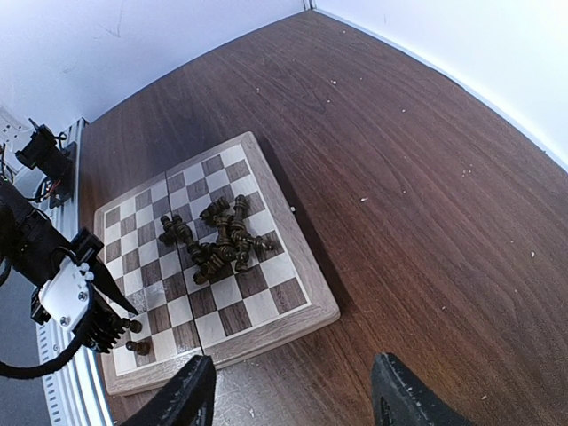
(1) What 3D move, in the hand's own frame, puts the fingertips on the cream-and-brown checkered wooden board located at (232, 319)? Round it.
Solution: It's 2 in to the left, 5 in down and 6 in forward in the gripper's frame.
